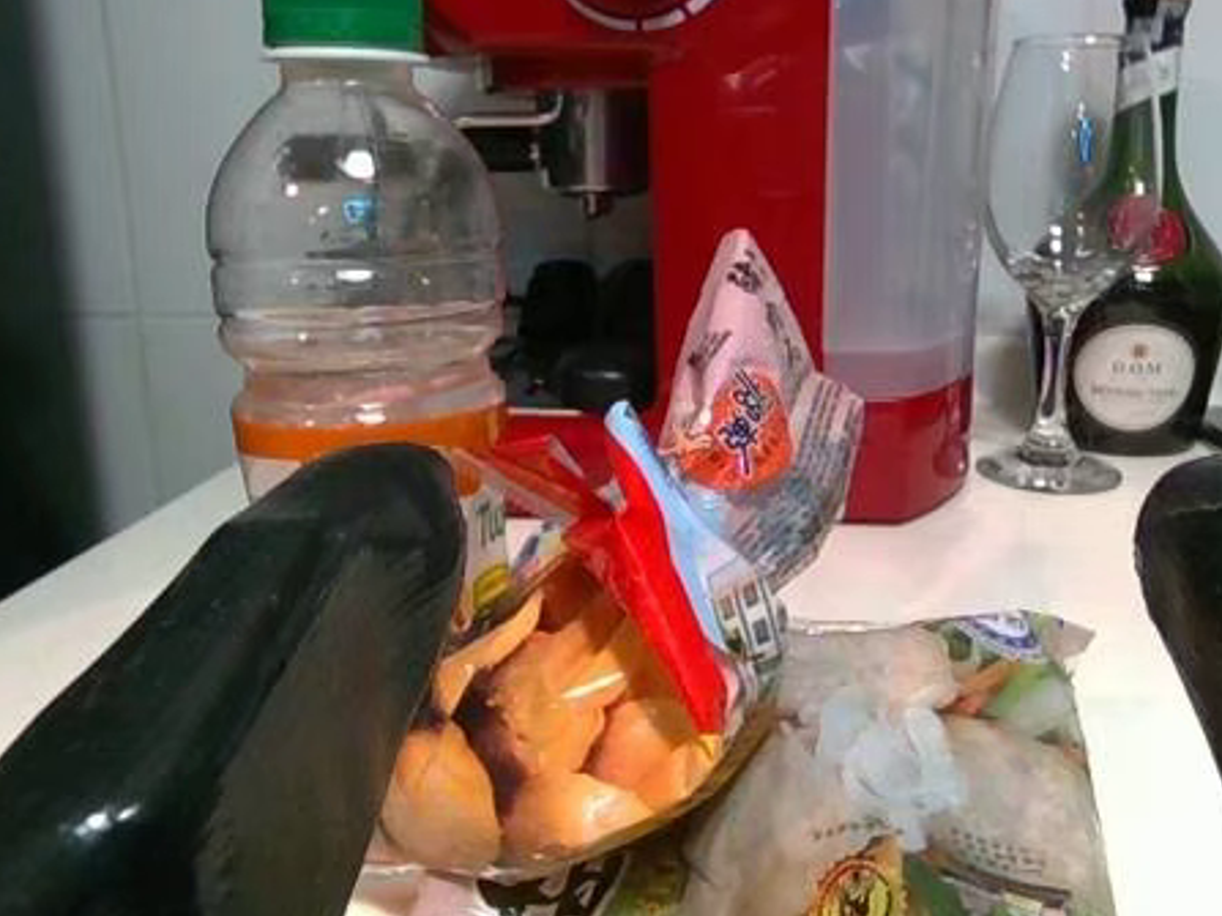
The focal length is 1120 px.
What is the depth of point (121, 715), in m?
0.061
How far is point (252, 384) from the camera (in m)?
0.215
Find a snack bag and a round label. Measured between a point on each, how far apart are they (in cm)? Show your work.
Snack bag: at (898, 859), depth ≈ 18.0 cm
Round label: at (1130, 367), depth ≈ 55.8 cm
Offset across the image ≈ 19.4 cm
Depth offset = 55.8 - 18.0 = 37.8 cm
Total distance = √(offset across the image² + depth offset²) = √(19.4² + 37.8²) = 42.5 cm
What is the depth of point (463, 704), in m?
0.197
